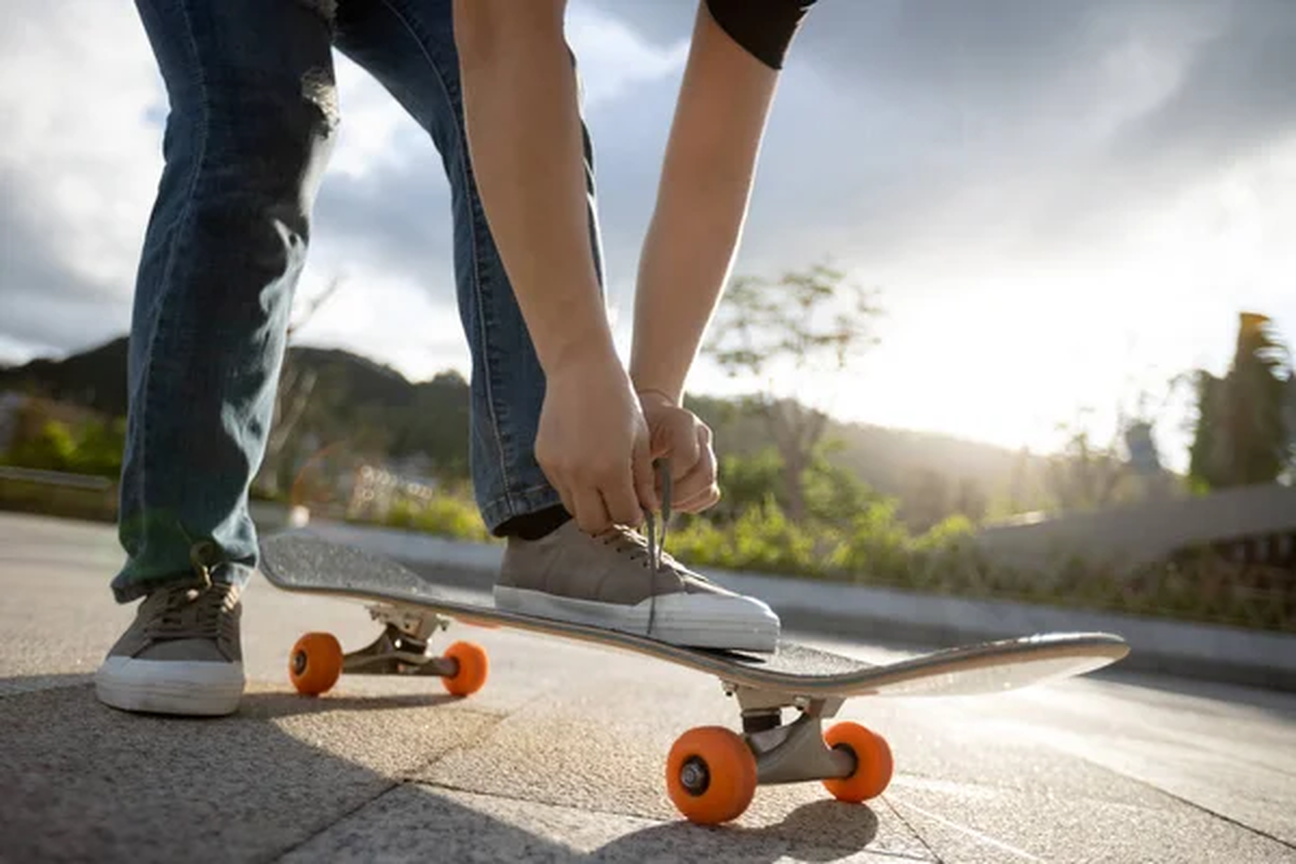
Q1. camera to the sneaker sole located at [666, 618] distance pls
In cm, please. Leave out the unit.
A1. 91.6

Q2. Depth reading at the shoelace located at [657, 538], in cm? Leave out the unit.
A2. 99.3

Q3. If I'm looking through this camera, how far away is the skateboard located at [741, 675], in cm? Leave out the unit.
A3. 84.9

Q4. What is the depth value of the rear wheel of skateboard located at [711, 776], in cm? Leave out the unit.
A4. 82.7

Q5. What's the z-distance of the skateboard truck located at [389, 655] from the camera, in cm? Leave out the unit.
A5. 127.9

